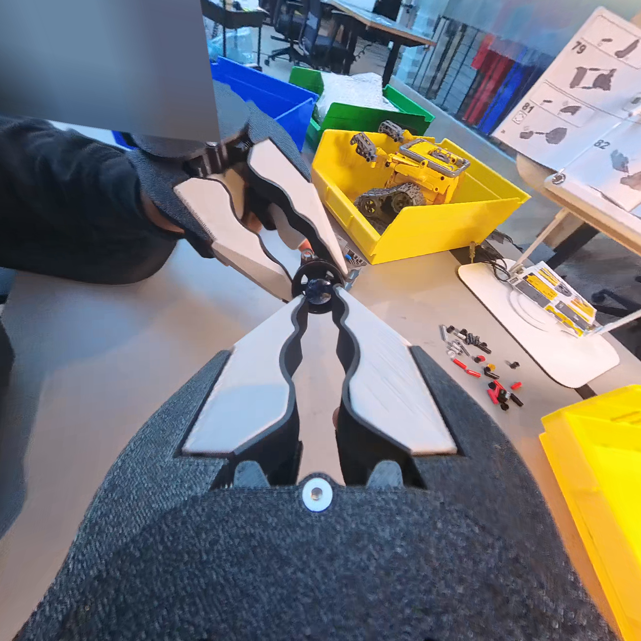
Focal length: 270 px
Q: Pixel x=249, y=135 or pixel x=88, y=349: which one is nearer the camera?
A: Pixel x=249, y=135.
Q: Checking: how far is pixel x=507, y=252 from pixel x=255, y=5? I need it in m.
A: 2.262 metres.
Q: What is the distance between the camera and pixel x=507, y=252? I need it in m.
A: 0.524 metres.
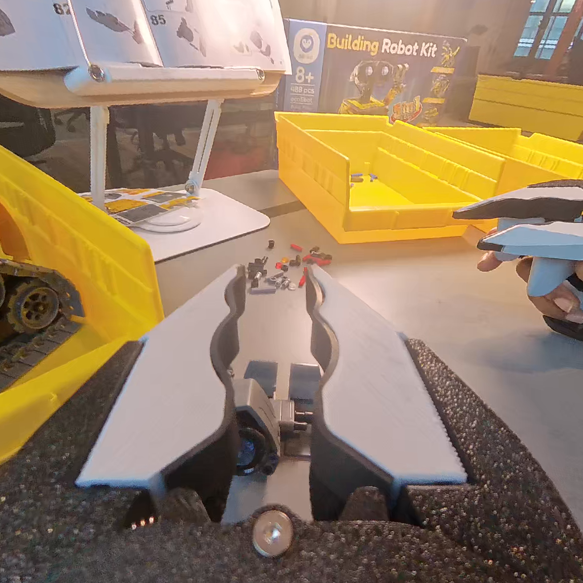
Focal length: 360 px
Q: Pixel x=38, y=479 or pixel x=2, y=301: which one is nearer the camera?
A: Pixel x=38, y=479.
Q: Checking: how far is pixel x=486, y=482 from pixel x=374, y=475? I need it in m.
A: 0.019 metres.
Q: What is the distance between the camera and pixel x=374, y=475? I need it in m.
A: 0.064 metres.
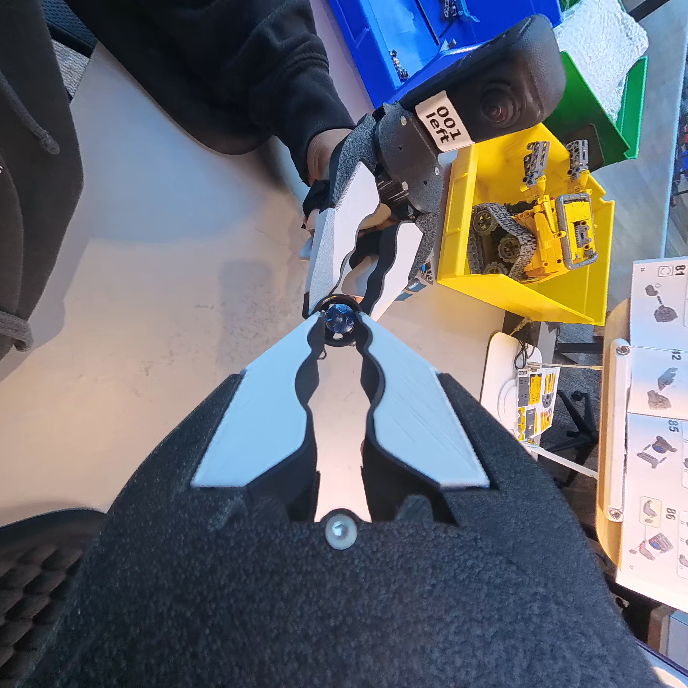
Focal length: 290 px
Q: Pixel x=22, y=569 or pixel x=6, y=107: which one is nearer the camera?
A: Pixel x=6, y=107.
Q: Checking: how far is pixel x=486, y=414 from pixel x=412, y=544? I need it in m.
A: 0.044 metres.
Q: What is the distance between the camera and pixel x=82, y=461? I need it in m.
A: 0.225 metres.
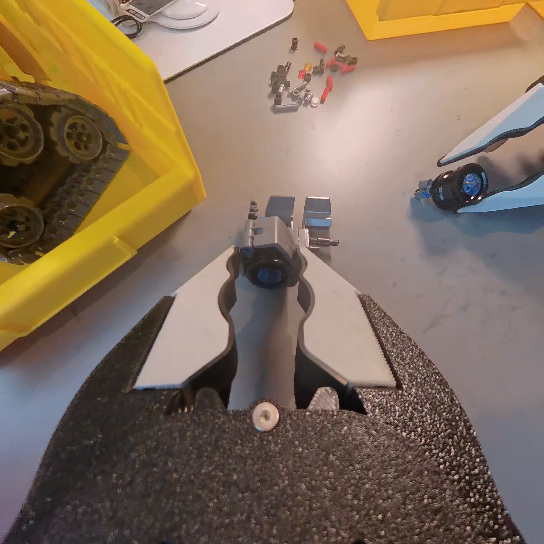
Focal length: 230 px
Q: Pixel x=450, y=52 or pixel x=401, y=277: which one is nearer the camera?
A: Pixel x=401, y=277.
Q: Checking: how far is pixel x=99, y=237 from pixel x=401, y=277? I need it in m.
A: 0.210 metres.
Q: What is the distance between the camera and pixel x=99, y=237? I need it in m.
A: 0.130 metres.
